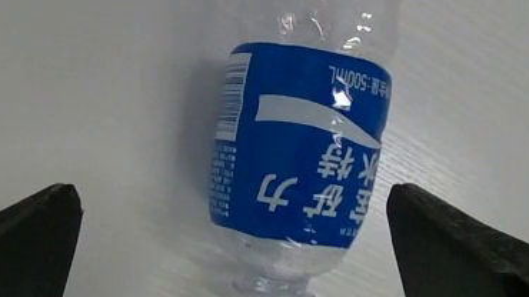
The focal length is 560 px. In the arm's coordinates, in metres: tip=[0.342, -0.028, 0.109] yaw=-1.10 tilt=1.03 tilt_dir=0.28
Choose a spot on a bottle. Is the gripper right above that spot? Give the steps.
Bottle: at (313, 69)
Spot straight below the gripper: (172, 195)
Gap right in the picture ~ 0.039 m
Gap up in the picture ~ 0.043 m
Picture right, in the arm's axes = (cos(yaw), sin(yaw)) = (cos(-1.10), sin(-1.10)) = (0.454, -0.891)
Picture up, in the arm's axes = (-sin(yaw), cos(yaw)) = (0.891, 0.454)
Move = gap right * picture right + gap up * picture up = 0.039 * (0.454, -0.891) + 0.043 * (0.891, 0.454) = (0.056, -0.015) m
Target = tip + move = (0.342, -0.028) + (0.056, -0.015) = (0.398, -0.043) m
Length of the move = sqrt(0.056**2 + (-0.015)**2) = 0.058 m
Lined up (within 0.02 m)? 0.058 >= 0.02, so no
